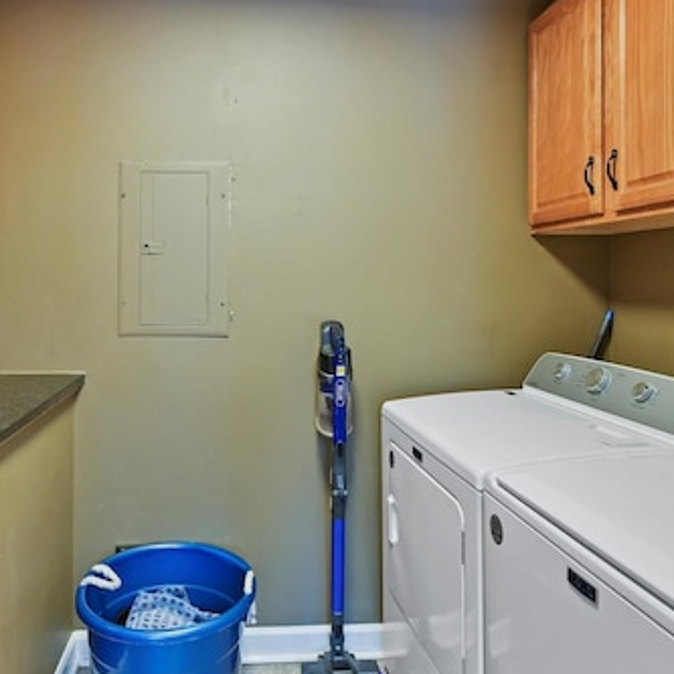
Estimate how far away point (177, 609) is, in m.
1.71
